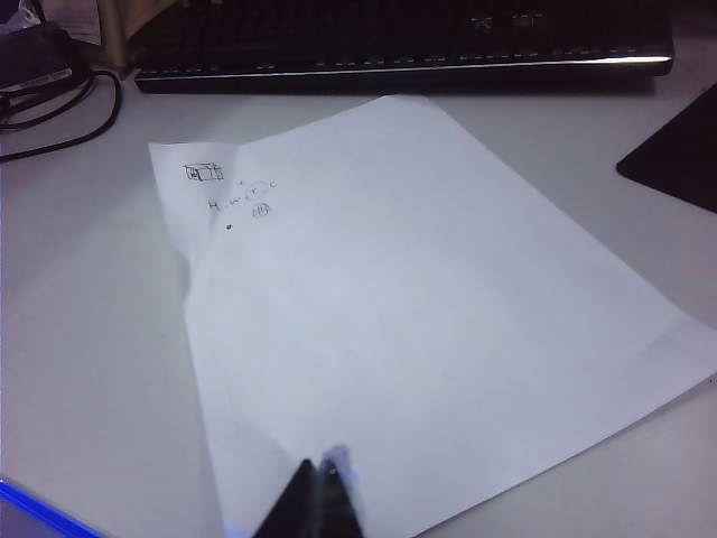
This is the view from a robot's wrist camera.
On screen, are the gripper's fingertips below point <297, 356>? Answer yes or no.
yes
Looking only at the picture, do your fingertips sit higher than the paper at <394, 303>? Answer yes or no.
no
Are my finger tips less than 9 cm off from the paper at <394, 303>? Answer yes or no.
no
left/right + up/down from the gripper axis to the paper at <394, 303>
2.1 cm right, 6.7 cm down
